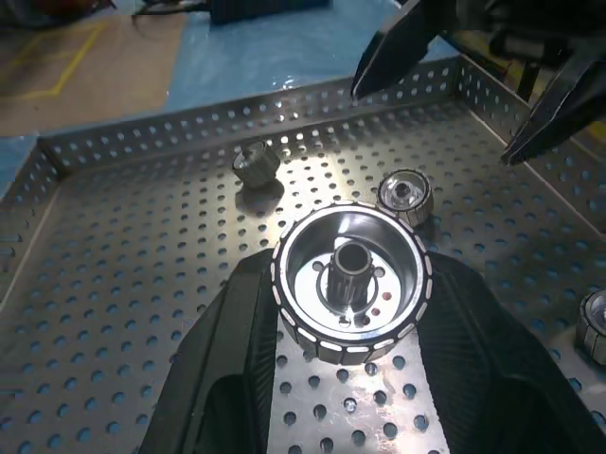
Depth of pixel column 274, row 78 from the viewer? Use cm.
Roughly 43.2 cm
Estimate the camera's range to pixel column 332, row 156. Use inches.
Roughly 12.5 in
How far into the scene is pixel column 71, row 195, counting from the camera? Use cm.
Roughly 33.1 cm
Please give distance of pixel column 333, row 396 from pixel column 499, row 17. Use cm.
Roughly 20.3 cm
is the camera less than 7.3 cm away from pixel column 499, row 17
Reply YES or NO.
NO
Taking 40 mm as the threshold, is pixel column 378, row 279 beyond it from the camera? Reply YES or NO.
YES
